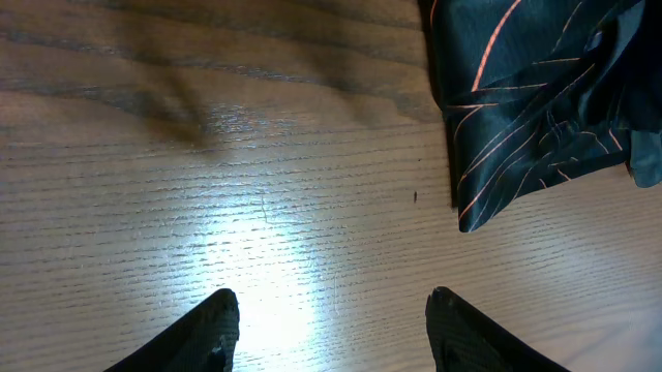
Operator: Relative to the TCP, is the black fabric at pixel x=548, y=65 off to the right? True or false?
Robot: true
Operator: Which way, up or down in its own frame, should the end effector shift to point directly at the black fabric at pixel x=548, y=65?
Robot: up
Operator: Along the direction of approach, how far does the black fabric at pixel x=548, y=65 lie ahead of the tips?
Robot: 0.09 m
